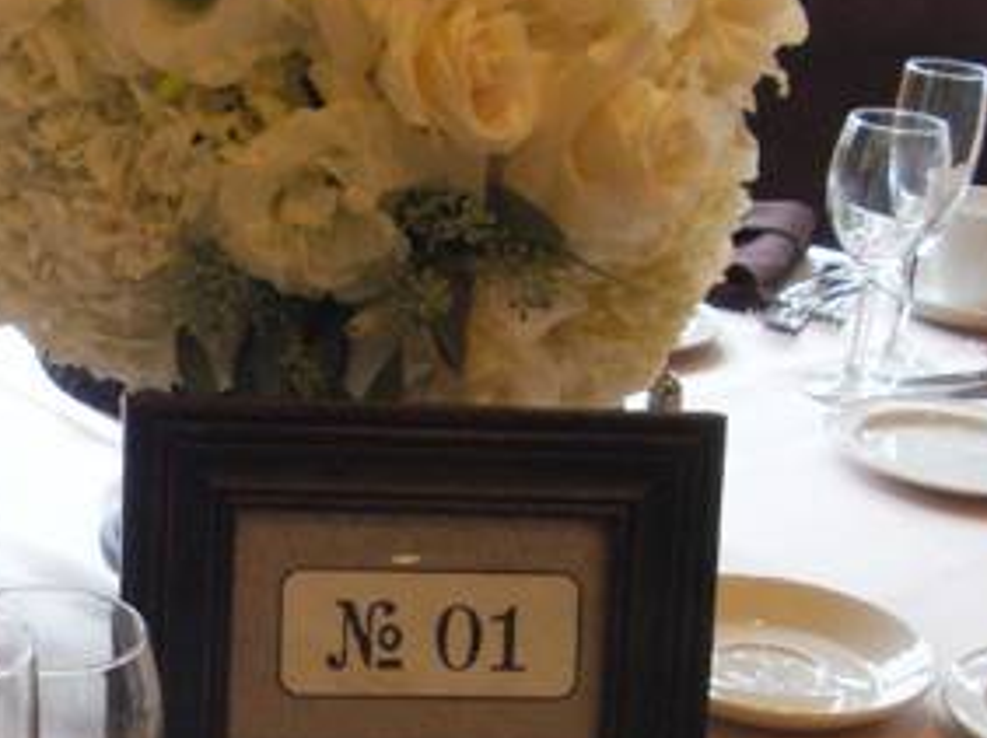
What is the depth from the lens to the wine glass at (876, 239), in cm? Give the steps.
Edges: (902, 109), (838, 403)
Physical span across the view ≈ 21.7 cm
Span in the image = √((902 − 838)² + (403 − 109)²) = 301 px
Focal length ≈ 2170 px
Distance = focal length × physical span ÷ span in the image = 2170 × 21.7 ÷ 301 = 156.4 cm
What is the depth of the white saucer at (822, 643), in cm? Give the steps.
Edges: (711, 656), (934, 655)
Physical span across the view ≈ 12.9 cm
Span in the image = √((934 − 711)² + (656 − 655)²) = 223 px
Distance = focal length × physical span ÷ span in the image = 2170 × 12.9 ÷ 223 = 125.5 cm
